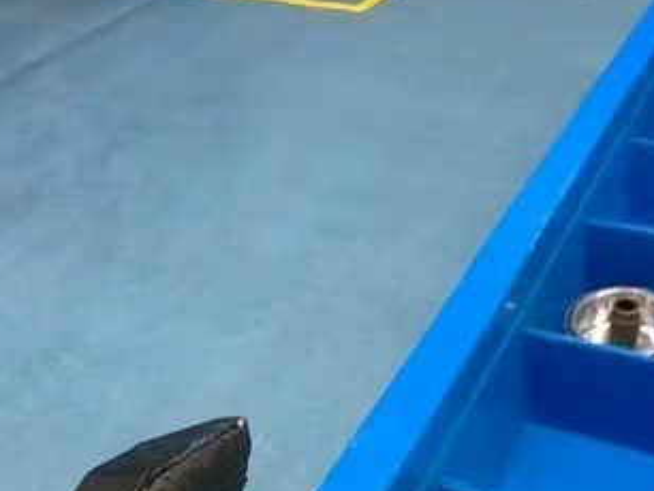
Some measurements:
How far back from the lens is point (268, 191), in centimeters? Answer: Approx. 49.4cm
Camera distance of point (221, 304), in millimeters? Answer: Approx. 406mm
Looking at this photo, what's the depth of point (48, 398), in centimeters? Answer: Approx. 36.6cm
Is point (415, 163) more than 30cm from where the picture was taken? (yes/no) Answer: Yes
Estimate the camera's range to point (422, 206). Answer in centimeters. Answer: Approx. 45.2cm
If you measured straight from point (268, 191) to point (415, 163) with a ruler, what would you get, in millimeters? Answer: Approx. 86mm
